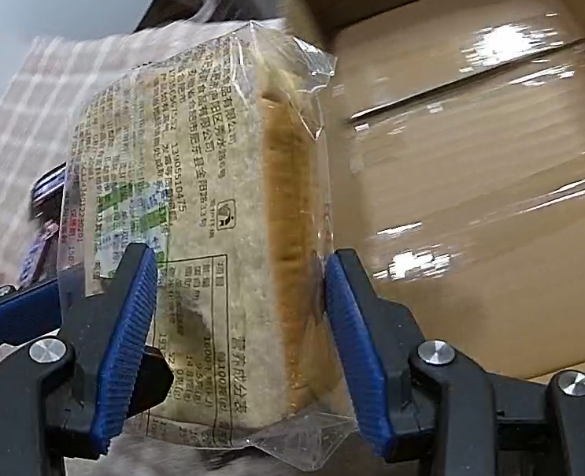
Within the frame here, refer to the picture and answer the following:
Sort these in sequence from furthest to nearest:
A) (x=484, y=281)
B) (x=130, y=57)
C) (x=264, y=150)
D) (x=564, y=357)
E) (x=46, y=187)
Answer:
(x=130, y=57), (x=46, y=187), (x=484, y=281), (x=564, y=357), (x=264, y=150)

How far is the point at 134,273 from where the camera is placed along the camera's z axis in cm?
10.8

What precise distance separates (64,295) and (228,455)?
5.11 inches

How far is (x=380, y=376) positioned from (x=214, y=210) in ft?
0.19

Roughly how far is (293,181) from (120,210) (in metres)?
0.06

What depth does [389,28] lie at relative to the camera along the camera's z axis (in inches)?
11.26

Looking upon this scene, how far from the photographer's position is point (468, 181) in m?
0.24

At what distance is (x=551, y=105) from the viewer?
227 millimetres

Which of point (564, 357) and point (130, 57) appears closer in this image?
point (564, 357)

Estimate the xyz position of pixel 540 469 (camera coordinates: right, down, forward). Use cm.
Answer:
(4.3, 4.2, 7.0)

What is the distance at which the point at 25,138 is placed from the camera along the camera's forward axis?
420mm

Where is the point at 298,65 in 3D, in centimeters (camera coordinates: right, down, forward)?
(0.2, -4.9, 13.1)

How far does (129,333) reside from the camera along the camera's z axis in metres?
0.09

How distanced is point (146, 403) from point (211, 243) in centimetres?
4.9

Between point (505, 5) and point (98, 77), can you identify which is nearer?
point (505, 5)

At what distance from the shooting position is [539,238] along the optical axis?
8.26 inches

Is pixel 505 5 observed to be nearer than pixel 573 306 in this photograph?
No

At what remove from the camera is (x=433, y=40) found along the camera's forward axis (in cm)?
27.0

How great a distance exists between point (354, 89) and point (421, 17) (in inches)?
2.66

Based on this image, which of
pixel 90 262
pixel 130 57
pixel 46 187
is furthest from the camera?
pixel 130 57

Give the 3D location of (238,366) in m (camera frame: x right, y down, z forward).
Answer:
(-0.012, 0.031, 0.113)

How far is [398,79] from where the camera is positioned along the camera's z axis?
271 millimetres

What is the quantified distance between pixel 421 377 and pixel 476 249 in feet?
0.51
